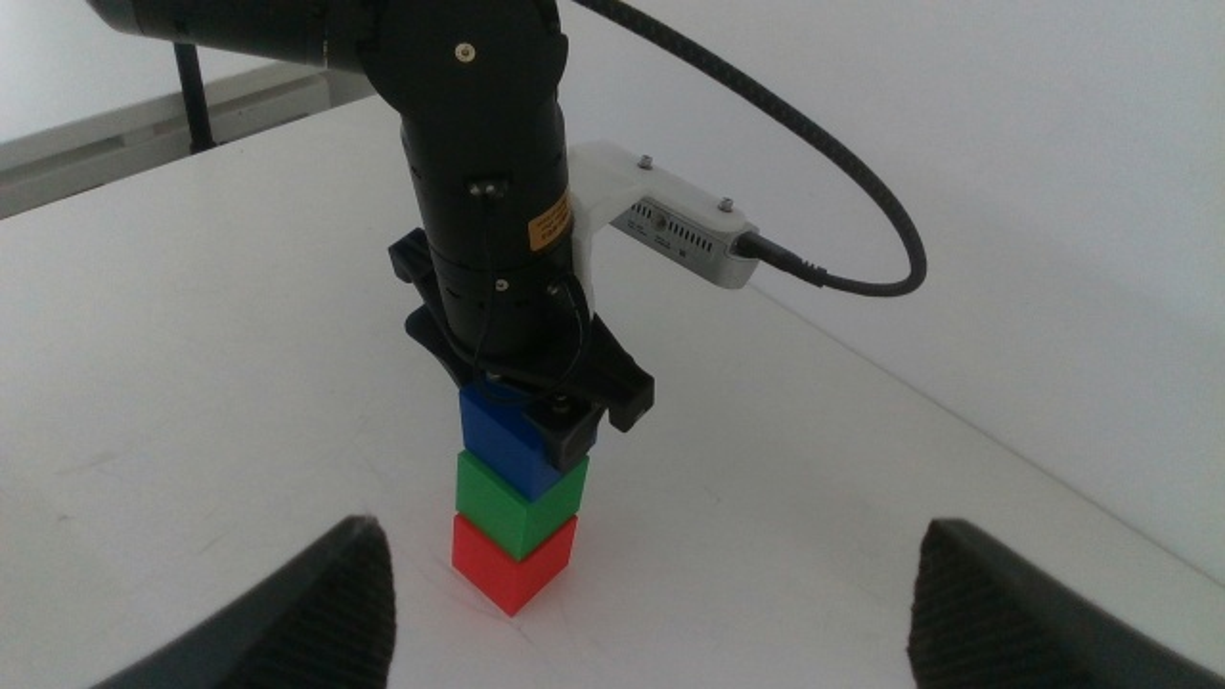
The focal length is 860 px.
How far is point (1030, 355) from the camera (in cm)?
63.2
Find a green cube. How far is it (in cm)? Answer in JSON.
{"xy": [517, 523], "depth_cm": 44.0}
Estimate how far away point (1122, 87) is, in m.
0.515
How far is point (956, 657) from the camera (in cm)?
10.7
